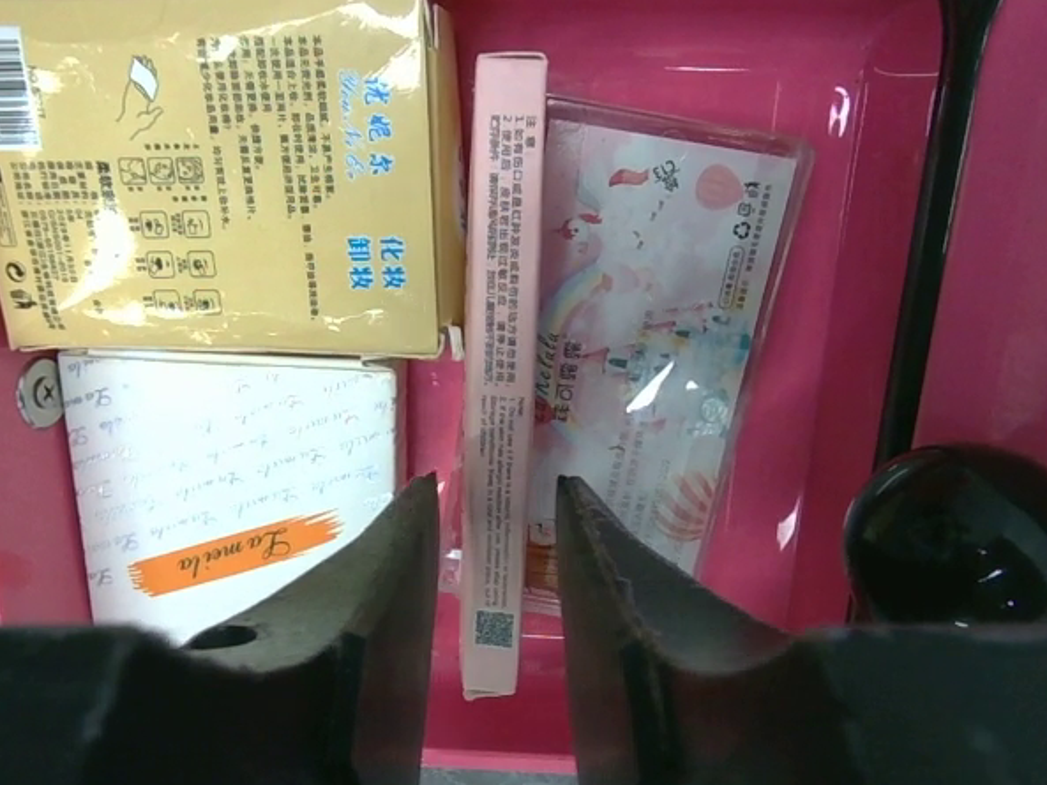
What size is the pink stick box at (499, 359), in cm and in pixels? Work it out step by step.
Physical span ~ 12.1 cm
Edges: (486, 696), (511, 53)
Apparent span = sqrt((511 - 486)**2 + (696 - 53)**2) = 643 px
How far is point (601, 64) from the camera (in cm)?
16.3
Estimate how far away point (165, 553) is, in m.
0.184
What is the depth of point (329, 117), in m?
0.135
